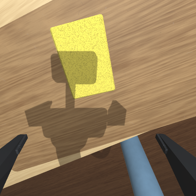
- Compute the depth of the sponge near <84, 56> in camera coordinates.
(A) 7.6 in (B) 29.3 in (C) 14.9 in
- A
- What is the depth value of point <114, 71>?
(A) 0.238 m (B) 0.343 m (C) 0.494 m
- A
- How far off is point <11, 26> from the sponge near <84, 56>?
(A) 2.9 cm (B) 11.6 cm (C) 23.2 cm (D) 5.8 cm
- B
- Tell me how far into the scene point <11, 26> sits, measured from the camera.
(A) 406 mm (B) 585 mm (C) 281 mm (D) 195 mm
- D
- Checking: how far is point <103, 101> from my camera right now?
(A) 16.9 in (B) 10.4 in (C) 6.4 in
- B
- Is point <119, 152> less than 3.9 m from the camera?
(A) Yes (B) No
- A
